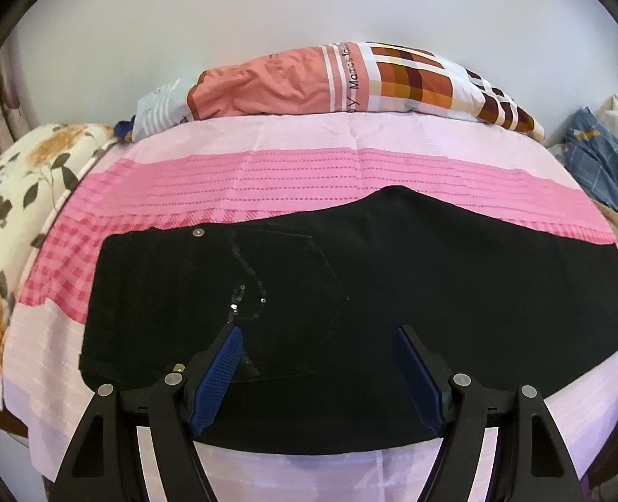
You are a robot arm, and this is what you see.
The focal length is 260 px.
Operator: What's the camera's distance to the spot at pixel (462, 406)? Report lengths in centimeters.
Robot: about 5.5 centimetres
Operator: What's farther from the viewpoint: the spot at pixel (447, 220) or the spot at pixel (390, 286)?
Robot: the spot at pixel (447, 220)
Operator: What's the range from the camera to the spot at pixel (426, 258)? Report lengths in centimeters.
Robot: about 20.7 centimetres
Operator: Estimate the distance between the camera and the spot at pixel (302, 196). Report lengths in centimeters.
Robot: about 28.3 centimetres
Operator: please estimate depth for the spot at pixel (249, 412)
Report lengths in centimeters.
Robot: about 13.9 centimetres
